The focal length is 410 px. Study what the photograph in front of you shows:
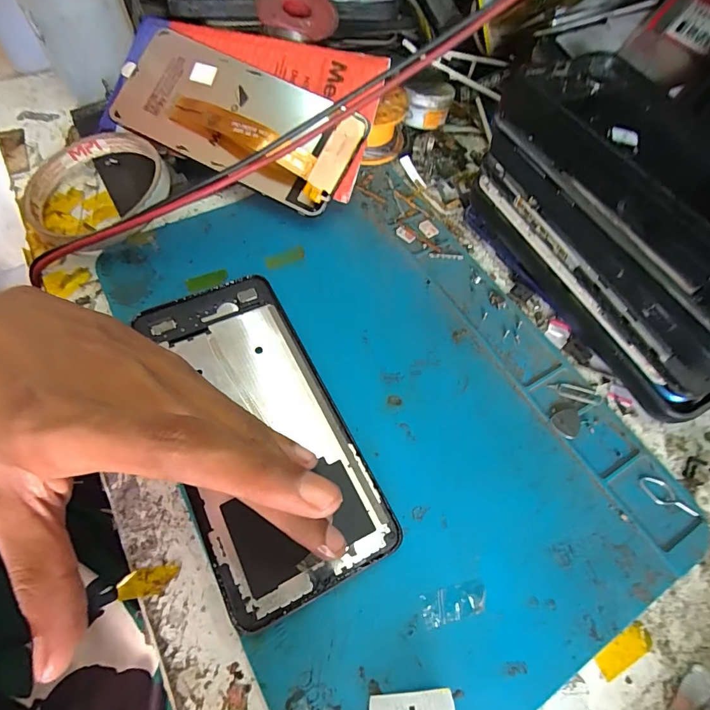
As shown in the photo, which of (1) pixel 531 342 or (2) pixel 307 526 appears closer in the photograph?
(2) pixel 307 526

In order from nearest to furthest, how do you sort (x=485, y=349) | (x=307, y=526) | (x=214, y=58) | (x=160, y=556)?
(x=307, y=526) → (x=160, y=556) → (x=485, y=349) → (x=214, y=58)

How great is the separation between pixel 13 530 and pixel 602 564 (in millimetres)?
222

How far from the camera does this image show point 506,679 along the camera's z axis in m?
0.145

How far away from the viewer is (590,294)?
197 mm

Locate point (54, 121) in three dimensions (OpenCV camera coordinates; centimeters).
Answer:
(-21.4, -16.5, 30.8)

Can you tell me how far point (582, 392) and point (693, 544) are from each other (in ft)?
0.264

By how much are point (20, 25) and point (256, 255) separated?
255mm

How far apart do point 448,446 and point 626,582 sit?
92 mm

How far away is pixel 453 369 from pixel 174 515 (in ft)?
0.487

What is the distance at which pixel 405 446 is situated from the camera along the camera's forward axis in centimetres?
19.1

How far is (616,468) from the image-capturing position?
187 mm

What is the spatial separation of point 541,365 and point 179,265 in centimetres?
21.1

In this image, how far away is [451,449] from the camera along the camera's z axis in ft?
0.629

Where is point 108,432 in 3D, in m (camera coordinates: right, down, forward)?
(-0.064, 0.020, 0.107)

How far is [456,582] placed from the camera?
0.532ft

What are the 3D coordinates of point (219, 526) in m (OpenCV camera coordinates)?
(-0.056, 0.071, 0.165)

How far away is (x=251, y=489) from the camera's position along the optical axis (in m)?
0.103

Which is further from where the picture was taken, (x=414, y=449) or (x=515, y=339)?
(x=515, y=339)

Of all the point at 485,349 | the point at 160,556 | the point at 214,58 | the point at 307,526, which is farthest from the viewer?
the point at 214,58

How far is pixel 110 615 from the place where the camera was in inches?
12.37

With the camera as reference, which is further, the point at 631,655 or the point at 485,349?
the point at 485,349

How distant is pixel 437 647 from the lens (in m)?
0.150
